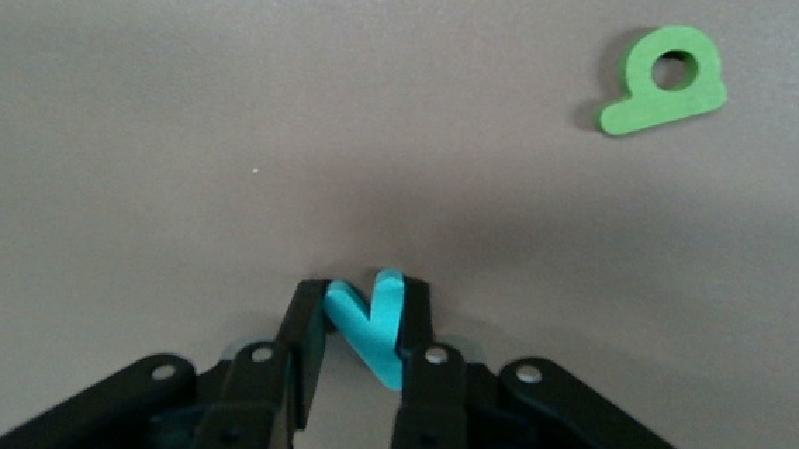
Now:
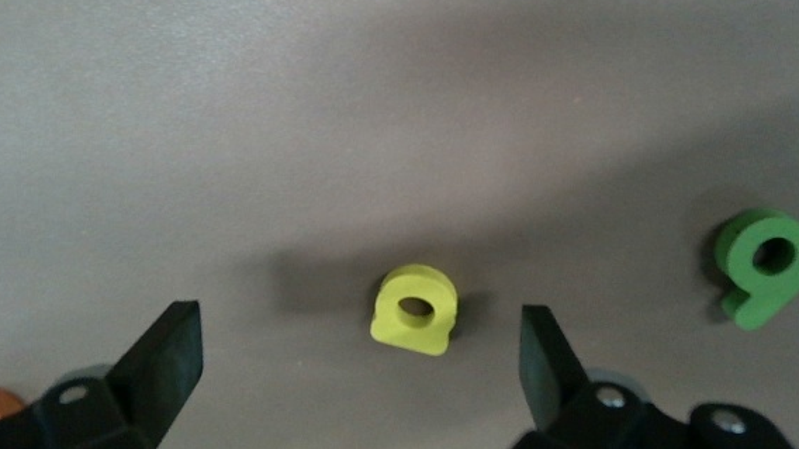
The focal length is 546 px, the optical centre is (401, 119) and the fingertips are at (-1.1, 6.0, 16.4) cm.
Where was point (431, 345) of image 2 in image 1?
out of view
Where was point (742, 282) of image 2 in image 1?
[631, 77]
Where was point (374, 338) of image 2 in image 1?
out of view
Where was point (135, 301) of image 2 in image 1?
out of view
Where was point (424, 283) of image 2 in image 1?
out of view
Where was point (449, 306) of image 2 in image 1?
out of view
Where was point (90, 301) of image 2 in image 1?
out of view
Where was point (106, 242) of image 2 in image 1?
out of view
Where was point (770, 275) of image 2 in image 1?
[659, 87]
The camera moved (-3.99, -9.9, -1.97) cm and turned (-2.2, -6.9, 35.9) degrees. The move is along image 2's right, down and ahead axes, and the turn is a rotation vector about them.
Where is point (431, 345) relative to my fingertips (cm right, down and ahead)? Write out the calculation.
Match in image 1: out of view, so can't triangulate
Depth by eye ≈ 16.5 cm
Right of the camera = (x - centre x) · depth / focal length = (431 - 401) · 16.5 / 546 = 0.9 cm
Down from the camera = (y - centre y) · depth / focal length = (345 - 119) · 16.5 / 546 = 6.8 cm
From the fingertips = (right, down, depth) - fingertips = (0.9, 6.8, 16.5) - (-1.1, 6.0, 16.4) = (2.0, 0.8, 0.1) cm
Between the fingers? yes
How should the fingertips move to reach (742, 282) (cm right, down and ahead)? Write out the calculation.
Match in image 1: (631, 77)
Lens distortion: small
With the camera's turn undone = (631, 77) rotated by (2.2, 6.9, -35.9) degrees = (630, -102)
Shift in y = -102 - 282 = -384 px
Pixels from centre = -102 - 119 = -221 px
Depth = (focal length · move down - pixels from centre · move ahead) / shift = (546 · (-9.9) - (-221) · (-1.97)) / (-384) = (-5405.4 - 435.37) / (-384) = -5840.77 / (-384) = 15.2 cm
Right of the camera = (x - centre x) · depth / focal length = (742 - 401) · 15.2 / 546 = 9.5 cm
Down from the camera = (y - centre y) · depth / focal length = (282 - 119) · 15.2 / 546 = 4.5 cm
From the fingertips = (right, down, depth) - fingertips = (9.5, 4.5, 15.2) - (-1.1, 6.0, 16.4) = (10.6, -1.5, -1.2) cm
Between the fingers? no
